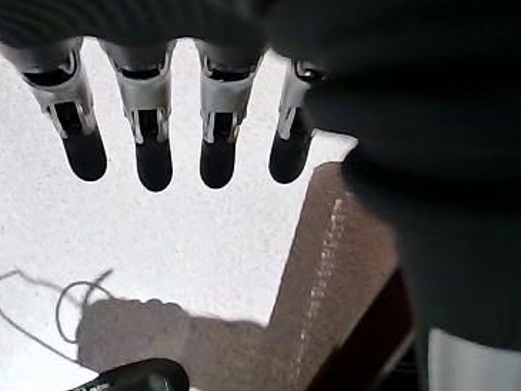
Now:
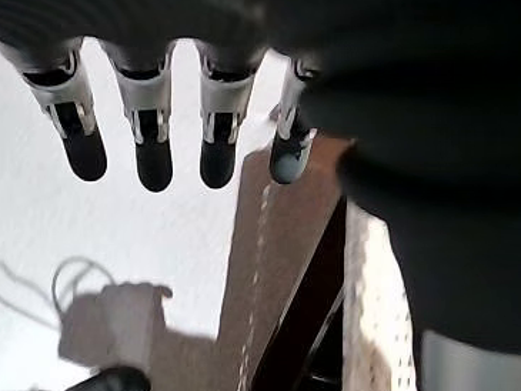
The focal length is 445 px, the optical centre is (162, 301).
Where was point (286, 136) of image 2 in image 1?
on the gripper
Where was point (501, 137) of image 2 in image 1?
on the gripper
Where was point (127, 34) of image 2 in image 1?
on the gripper
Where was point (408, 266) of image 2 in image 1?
on the gripper
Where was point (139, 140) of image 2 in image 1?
on the gripper
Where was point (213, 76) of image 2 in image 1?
on the gripper
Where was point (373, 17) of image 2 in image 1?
on the gripper
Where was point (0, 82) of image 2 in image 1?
hidden
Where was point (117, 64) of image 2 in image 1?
on the gripper
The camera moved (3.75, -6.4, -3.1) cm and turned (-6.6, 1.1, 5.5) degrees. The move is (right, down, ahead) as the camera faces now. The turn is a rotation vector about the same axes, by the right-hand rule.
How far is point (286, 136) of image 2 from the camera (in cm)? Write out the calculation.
Match in image 1: it moves with the camera, so can't triangulate
Depth by eye ≈ 16.4 cm
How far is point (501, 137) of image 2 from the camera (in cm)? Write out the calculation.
Match in image 1: it moves with the camera, so can't triangulate
Depth by eye ≈ 5.1 cm
